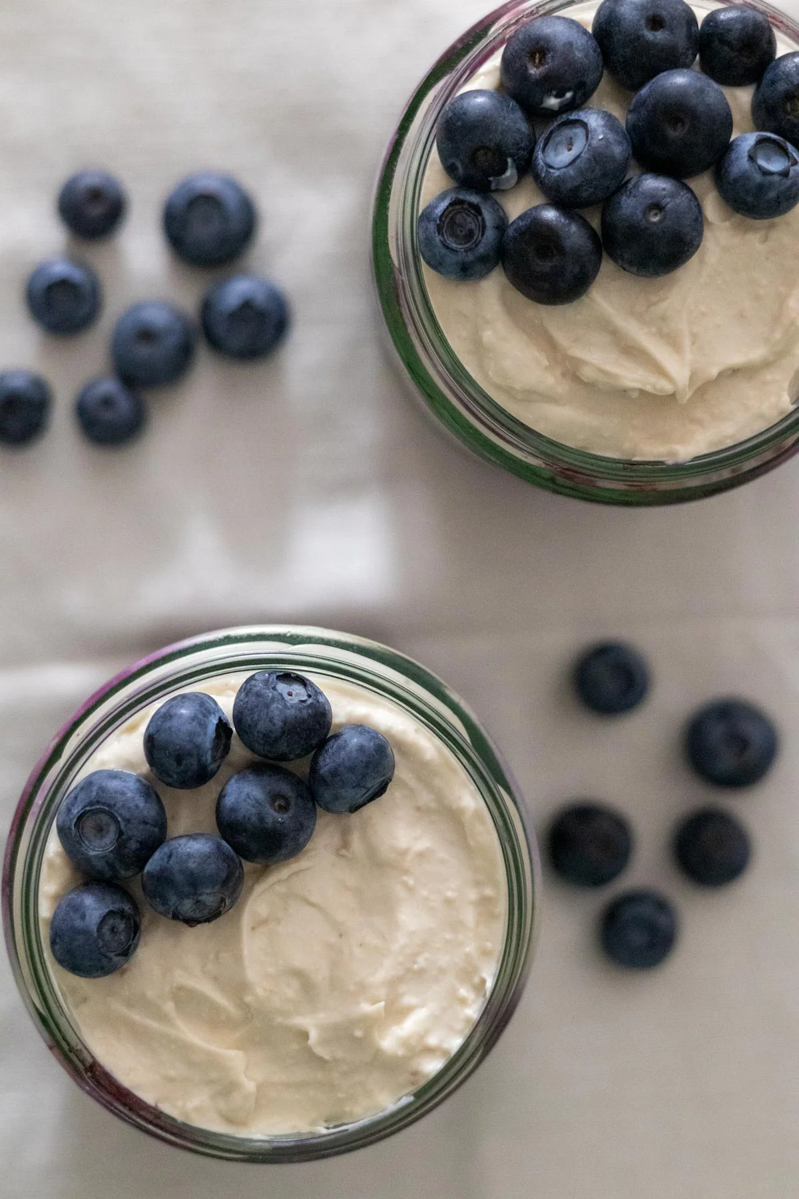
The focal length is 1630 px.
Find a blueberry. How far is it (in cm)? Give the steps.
Location: (112, 824)
Edge pixels: (85, 873), (138, 775)
Size in pixels = √((138 - 85)² + (873 - 775)²) = 111 px
Physical size ≈ 1.7 cm
Depth = focal length × physical size / size in pixels = 1630 × 1.7 / 111 = 25.0 cm
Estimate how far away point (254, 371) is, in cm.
30.5
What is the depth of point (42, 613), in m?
0.305
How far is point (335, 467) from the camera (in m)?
0.307
